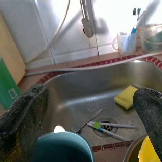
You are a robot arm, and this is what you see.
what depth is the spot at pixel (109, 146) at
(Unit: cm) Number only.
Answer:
23.4
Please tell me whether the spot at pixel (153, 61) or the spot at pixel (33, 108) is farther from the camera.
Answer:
spot at pixel (153, 61)
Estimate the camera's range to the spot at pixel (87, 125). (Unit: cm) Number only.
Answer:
48.1
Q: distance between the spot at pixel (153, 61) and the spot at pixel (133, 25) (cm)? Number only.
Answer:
13.8
